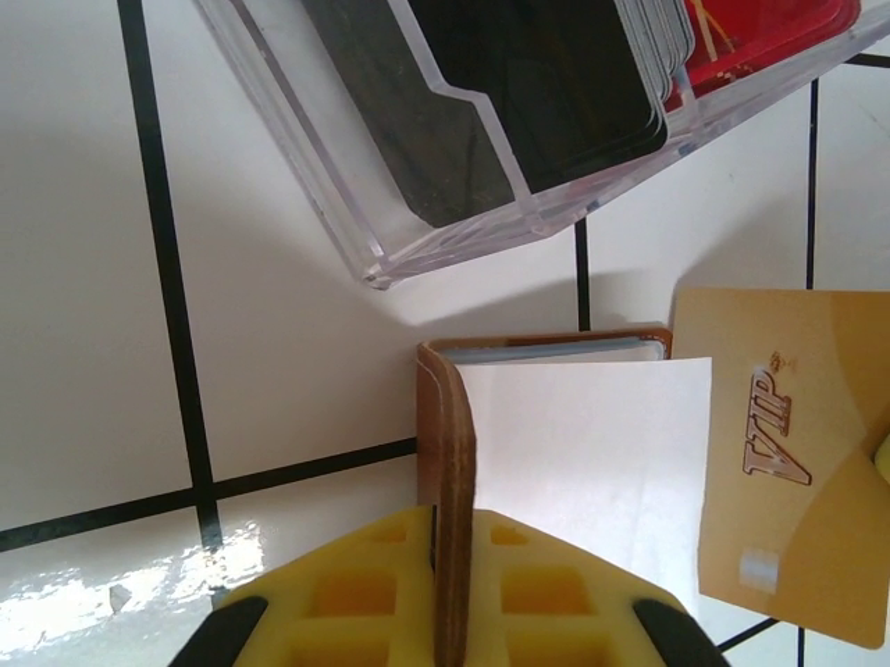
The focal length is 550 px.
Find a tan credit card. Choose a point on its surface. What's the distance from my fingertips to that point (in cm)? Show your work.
Where the fingertips would meet: at (450, 536), depth ≈ 9.4 cm
Tan credit card: at (796, 521), depth ≈ 14.1 cm
Ahead = object depth − fingertip depth = 14.1 − 9.4 = 4.7 cm
Right of the fingertips ≈ 9.0 cm
Down from the fingertips ≈ 1.4 cm
Total distance = √(ahead² + right² + down²) = √(4.7² + 9.0² + 1.4²) = 10.2 cm
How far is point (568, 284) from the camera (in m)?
0.15
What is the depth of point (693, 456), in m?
0.13
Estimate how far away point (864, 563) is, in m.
0.13
